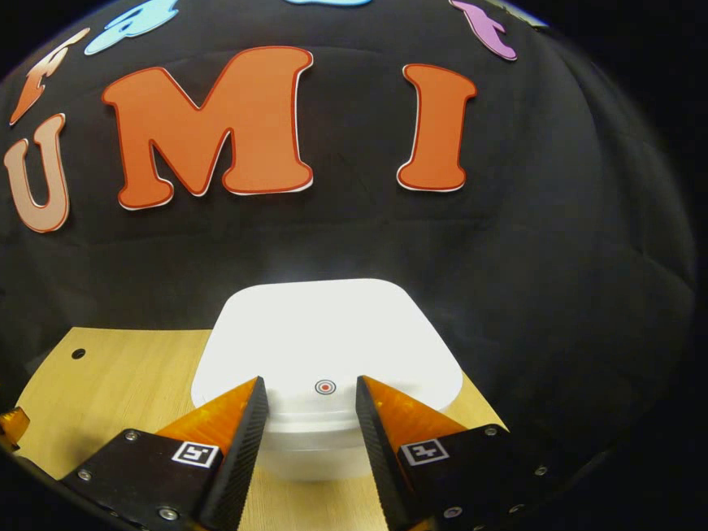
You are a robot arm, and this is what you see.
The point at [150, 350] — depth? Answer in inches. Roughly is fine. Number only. 18
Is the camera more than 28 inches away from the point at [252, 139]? no
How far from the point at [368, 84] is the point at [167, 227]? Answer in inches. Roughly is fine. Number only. 17
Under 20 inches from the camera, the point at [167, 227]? yes
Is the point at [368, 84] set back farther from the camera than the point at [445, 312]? no
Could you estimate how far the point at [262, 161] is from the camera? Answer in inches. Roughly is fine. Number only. 13
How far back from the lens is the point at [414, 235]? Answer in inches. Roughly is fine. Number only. 20
